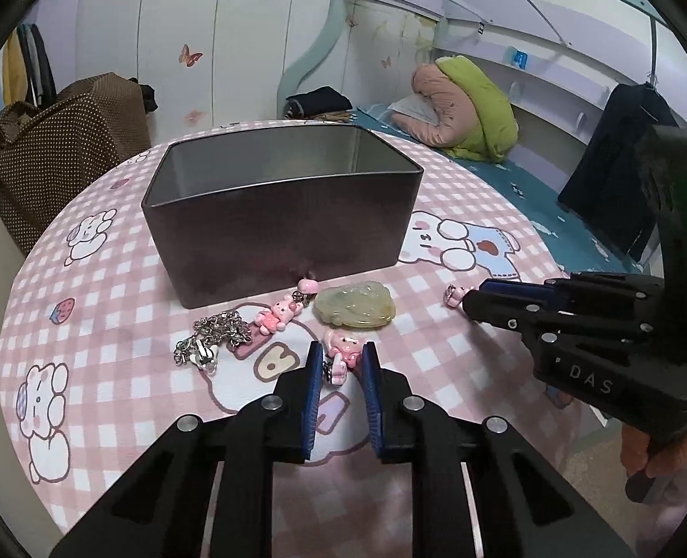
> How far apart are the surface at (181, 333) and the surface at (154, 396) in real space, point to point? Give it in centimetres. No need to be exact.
About 4 centimeters
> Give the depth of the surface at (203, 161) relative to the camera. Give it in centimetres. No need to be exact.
About 17 centimeters
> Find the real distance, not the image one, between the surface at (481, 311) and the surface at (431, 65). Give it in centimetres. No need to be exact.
About 163 centimeters
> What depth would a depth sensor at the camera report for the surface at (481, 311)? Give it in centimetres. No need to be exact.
About 14 centimeters
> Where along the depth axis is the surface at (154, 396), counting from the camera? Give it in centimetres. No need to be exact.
About 10 centimeters
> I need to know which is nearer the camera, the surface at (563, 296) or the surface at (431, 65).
The surface at (563, 296)
